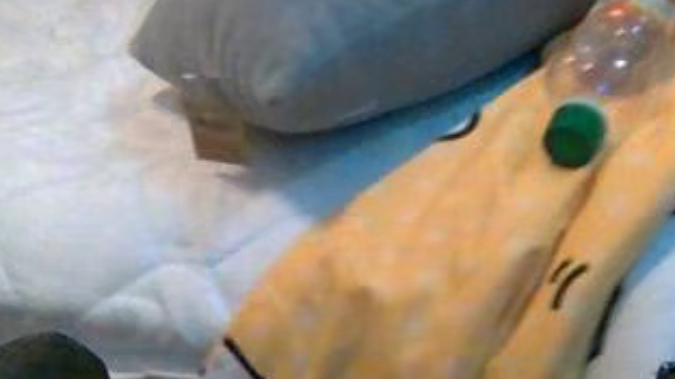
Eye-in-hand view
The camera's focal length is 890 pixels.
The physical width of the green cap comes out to 2.8 centimetres.
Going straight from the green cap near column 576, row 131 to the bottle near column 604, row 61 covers 7.7 centimetres.
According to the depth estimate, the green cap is 45.3 centimetres from the camera.
